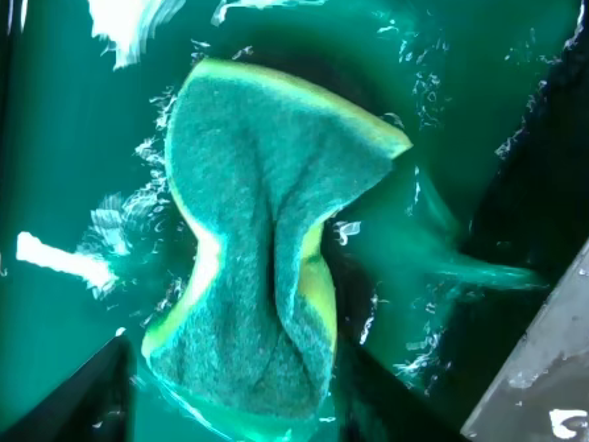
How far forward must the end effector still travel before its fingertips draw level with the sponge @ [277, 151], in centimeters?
Ignoring sideways offset, the sponge @ [277, 151] is ahead of the fingertips along the tool axis by 4.0 centimeters.
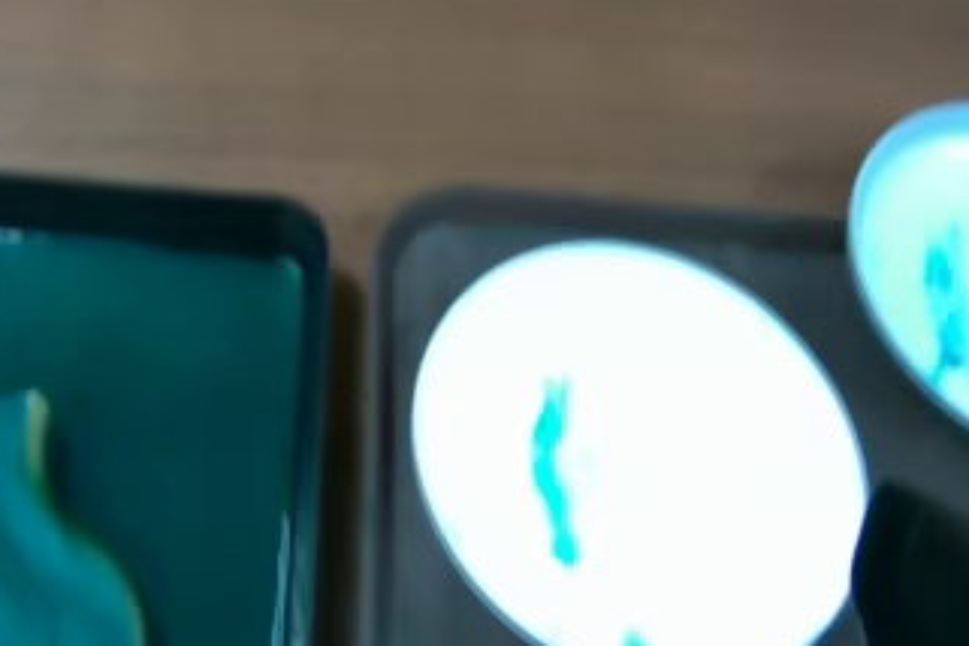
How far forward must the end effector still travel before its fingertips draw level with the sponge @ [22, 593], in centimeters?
Ignoring sideways offset, the sponge @ [22, 593] is ahead of the fingertips along the tool axis by 16.1 centimeters.
